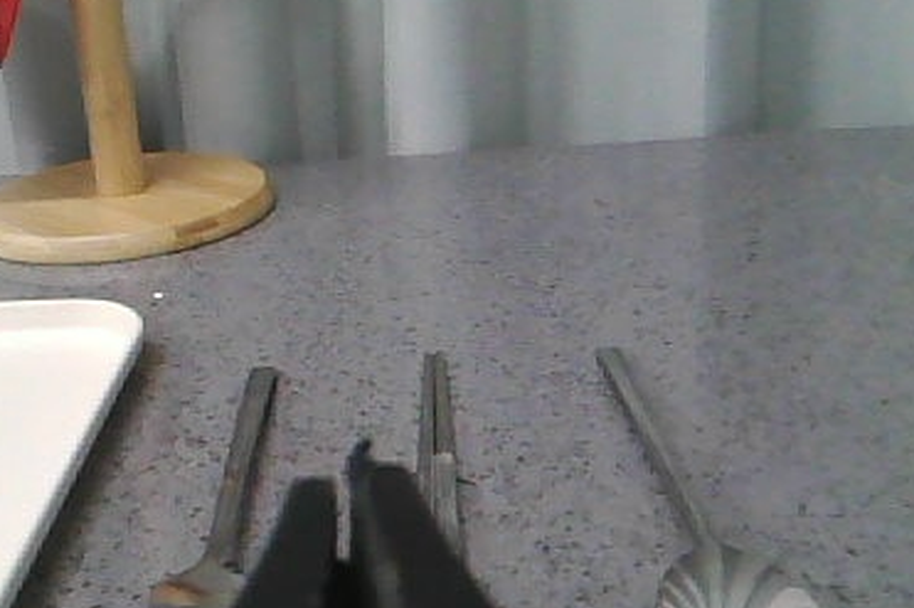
Given that the fork at (186, 601) won't move, must the spoon handle at (614, 363) go left or right to reach it?
A) right
B) left
B
Imagine the robot picked up the spoon handle at (614, 363) and placed it at the fork at (186, 601). Would it have moved the object closer to the camera or farther from the camera?
A) farther
B) closer
B
Given the fork at (186, 601), is the spoon handle at (614, 363) down or up from it in the picture?
A) up
B) down
A
